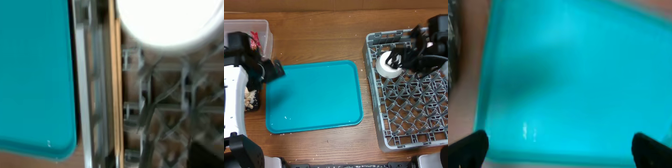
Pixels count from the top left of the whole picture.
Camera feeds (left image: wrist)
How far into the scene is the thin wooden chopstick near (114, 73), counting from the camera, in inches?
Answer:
11.1 inches
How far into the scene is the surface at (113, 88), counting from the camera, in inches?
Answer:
11.3 inches
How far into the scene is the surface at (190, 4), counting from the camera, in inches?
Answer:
7.3 inches
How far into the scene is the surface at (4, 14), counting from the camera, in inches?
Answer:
13.5 inches
